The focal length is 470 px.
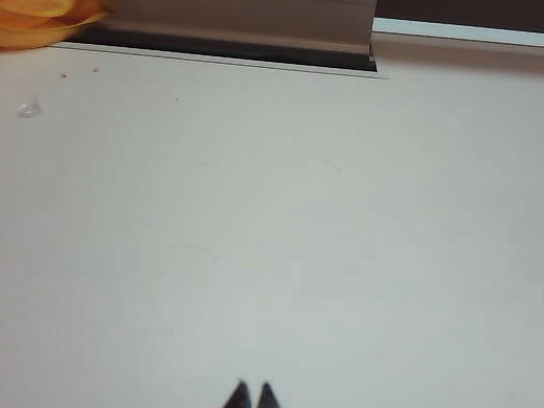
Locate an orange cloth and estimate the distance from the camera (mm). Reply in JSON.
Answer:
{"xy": [29, 6], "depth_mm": 521}

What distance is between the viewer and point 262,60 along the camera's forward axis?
21.12 inches

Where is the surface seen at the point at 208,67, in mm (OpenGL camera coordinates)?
(-67, 145, -512)

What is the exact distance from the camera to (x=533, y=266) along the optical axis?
0.955 feet

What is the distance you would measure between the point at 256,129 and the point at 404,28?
0.34 m

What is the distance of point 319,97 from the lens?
0.47m

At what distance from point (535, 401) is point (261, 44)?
18.91 inches

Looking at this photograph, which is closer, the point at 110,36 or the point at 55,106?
the point at 55,106

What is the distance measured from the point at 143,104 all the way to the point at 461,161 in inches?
11.10

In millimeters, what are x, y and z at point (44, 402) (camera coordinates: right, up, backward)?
(-98, -86, -212)

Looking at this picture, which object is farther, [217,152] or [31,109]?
[31,109]

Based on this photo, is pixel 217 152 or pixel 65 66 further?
pixel 65 66

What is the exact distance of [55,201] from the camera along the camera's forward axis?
0.32 metres

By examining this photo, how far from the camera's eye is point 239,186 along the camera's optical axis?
0.34 m

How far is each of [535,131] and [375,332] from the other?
0.987 ft

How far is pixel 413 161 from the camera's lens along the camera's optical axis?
15.05 inches

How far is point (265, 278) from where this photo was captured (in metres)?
0.27

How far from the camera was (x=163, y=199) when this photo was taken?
1.081ft
